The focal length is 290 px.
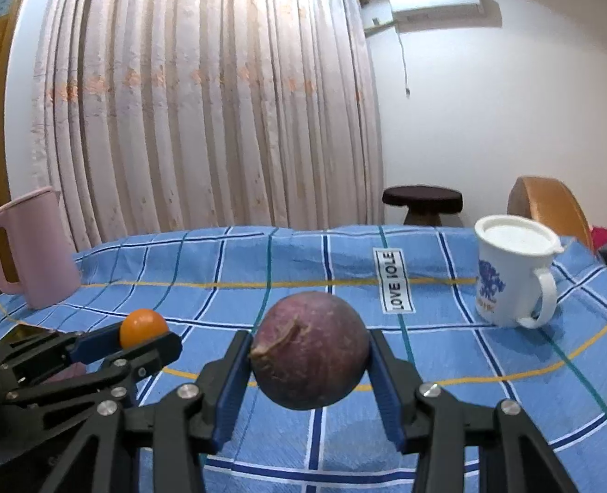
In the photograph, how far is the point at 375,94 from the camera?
88.18 inches

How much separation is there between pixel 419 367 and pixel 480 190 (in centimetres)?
235.4

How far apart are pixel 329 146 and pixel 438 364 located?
196.4 centimetres

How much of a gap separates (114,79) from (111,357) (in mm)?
1288

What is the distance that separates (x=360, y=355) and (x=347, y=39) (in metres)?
2.492

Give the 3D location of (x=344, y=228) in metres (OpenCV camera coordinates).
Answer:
(0.056, -0.024, 0.387)

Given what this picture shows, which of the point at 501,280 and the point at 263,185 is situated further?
the point at 263,185

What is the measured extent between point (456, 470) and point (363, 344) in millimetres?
59

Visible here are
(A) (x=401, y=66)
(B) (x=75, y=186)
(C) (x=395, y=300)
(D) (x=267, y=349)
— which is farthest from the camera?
(A) (x=401, y=66)

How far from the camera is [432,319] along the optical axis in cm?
26.9

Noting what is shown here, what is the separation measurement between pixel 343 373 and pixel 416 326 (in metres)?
0.205

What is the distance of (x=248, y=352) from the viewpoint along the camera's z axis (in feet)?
0.331

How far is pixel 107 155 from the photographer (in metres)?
0.889

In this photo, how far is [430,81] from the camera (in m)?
1.951

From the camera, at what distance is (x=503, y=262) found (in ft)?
0.700

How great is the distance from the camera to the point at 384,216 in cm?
256.0

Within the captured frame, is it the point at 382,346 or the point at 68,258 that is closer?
the point at 382,346

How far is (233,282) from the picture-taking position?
1.225ft

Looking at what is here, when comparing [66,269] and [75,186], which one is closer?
[66,269]

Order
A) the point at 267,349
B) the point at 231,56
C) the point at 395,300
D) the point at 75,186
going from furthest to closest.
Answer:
the point at 231,56 > the point at 75,186 > the point at 395,300 > the point at 267,349

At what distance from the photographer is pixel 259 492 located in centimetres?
11.8

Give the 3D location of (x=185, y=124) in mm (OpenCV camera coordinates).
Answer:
(-556, -581, 1169)

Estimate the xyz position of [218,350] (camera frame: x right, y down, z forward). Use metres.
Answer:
(-0.083, 0.100, 0.254)
